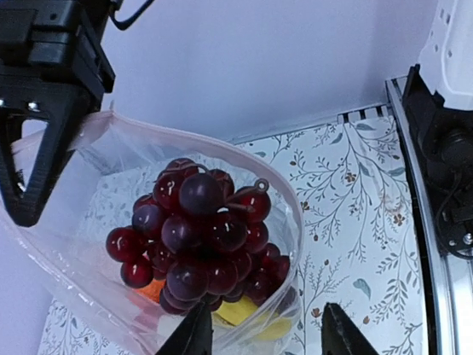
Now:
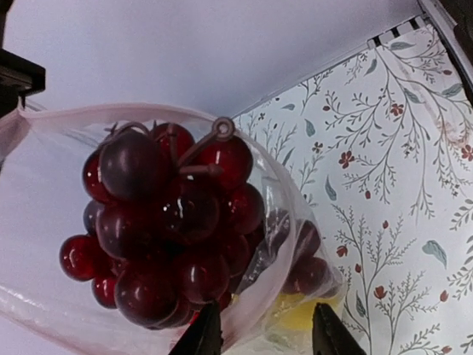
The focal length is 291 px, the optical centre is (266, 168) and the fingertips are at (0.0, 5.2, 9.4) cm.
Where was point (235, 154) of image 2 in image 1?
[262, 203]
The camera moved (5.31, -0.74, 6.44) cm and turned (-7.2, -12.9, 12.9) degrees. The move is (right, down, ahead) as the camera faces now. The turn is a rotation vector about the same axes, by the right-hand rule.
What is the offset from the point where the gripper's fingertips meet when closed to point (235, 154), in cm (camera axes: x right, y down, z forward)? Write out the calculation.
Same point in image 1: (262, 203)
Lens distortion: small
Without the rotation = (262, 203) rotated by (7.2, 12.9, -12.9) degrees = (332, 159)
Parallax in x = 332 - 235 = 97 px
Pixels from centre = 332 - 266 = 66 px
Depth = (focal length * move right - pixels from centre * move ahead) / parallax = (291 * 5.31 - 66 * 6.44) / 97 = (1545.21 - 425.04) / 97 = 1120.17 / 97 = 11.5 cm
Right of the camera = (x - centre x) * depth / focal length = (235 - 266) * 11.5 / 291 = -1.2 cm
Down from the camera = (y - centre y) * depth / focal length = (154 - 168) * 11.5 / 291 = -0.6 cm
From the fingertips = (right, down, depth) - fingertips = (-1.2, -0.6, 11.5) - (0.0, 5.2, 9.4) = (-1.2, -5.8, 2.1) cm
Between the fingers? no
